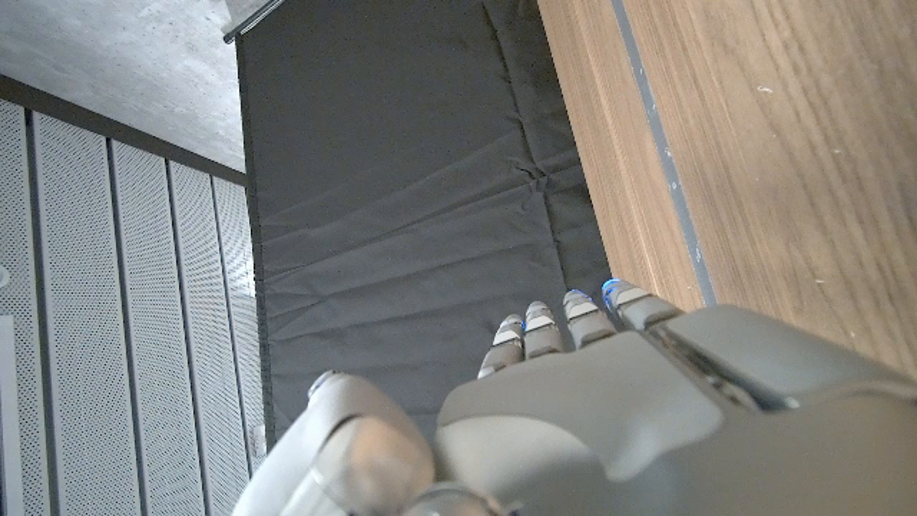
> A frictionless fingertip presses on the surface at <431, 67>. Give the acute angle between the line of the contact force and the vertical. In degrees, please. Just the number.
80
